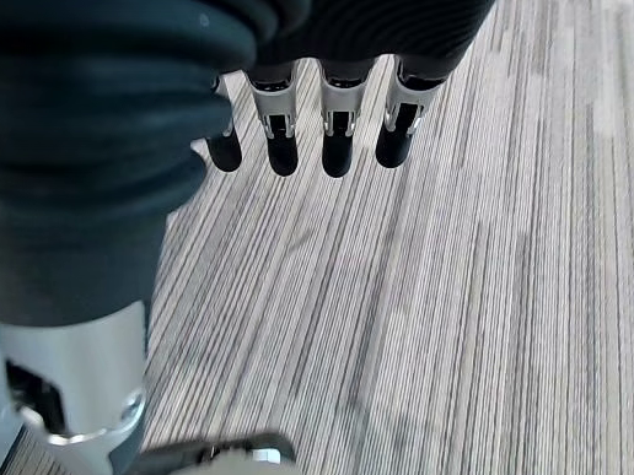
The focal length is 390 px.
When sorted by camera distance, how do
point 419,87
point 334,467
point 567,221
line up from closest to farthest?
point 419,87, point 334,467, point 567,221

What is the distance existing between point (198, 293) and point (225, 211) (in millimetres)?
119

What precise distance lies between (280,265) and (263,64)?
40.4 cm

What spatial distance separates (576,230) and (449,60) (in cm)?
53.3

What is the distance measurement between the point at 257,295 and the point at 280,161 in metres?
0.315

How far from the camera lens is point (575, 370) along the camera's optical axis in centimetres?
45.3

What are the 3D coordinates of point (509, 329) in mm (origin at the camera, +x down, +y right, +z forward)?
(112, 231, 471)

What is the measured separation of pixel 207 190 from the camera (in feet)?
1.761

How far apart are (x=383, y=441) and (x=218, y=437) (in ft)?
0.586

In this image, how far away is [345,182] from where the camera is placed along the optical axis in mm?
550

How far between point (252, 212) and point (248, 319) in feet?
0.483

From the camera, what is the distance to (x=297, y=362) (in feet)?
1.450

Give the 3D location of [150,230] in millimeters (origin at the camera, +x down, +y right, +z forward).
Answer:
(-1, -27, 62)

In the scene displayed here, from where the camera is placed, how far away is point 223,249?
50.0cm

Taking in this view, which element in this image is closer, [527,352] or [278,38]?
[278,38]

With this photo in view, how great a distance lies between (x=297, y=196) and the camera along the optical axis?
537 millimetres

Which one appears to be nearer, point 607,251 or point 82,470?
point 82,470

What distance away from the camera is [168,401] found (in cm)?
42.0

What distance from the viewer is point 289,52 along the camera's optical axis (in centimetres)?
9.0

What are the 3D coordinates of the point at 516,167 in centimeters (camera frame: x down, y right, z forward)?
(-10.0, 28.5, 57.0)

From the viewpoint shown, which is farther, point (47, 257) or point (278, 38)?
point (278, 38)

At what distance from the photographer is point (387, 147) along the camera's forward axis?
0.182m

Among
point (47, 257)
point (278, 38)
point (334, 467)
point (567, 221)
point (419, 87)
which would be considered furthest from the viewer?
point (567, 221)
